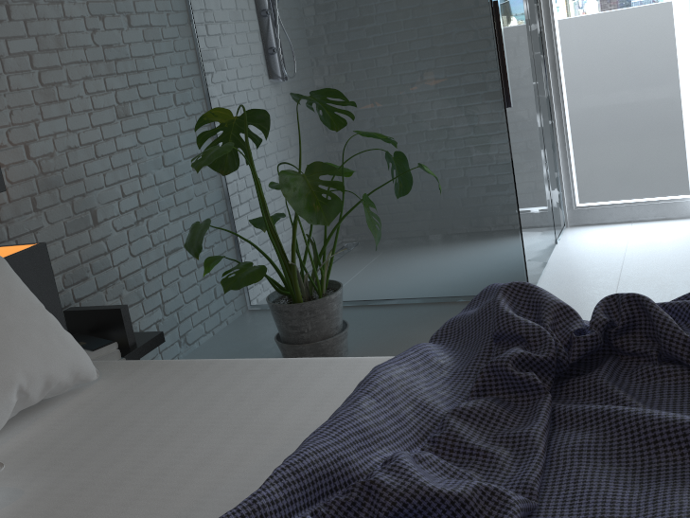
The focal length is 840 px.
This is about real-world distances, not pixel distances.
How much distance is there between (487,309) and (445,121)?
1.93 m

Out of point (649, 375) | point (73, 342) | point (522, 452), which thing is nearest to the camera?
point (522, 452)

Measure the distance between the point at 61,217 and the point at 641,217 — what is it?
3.03 m

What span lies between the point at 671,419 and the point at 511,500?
0.29 m

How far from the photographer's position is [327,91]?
3152 millimetres

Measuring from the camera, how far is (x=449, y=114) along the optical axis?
11.6 ft

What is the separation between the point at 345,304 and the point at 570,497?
2.77 m

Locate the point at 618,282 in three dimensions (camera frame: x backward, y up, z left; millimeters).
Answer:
(-3632, -102, -1191)

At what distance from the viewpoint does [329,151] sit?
3777 mm

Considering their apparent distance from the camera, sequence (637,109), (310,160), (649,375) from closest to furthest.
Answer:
1. (649,375)
2. (310,160)
3. (637,109)

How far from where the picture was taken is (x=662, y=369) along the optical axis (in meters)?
1.47

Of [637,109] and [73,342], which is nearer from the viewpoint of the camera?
[73,342]

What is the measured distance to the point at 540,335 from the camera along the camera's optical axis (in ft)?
5.09

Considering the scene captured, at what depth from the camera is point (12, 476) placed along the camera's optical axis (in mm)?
1786

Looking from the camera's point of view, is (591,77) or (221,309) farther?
(591,77)

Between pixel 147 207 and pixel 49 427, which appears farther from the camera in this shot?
pixel 147 207

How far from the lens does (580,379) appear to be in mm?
1525

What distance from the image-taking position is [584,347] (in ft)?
5.01

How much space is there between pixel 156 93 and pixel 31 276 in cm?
135

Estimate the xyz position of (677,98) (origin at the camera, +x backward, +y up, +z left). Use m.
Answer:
(-4.32, 0.85, -1.75)

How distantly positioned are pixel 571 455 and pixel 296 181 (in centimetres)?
162

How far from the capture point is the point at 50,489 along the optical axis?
170cm

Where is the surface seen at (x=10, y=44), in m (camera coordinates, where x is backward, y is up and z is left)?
(-2.83, 0.73, 1.14)
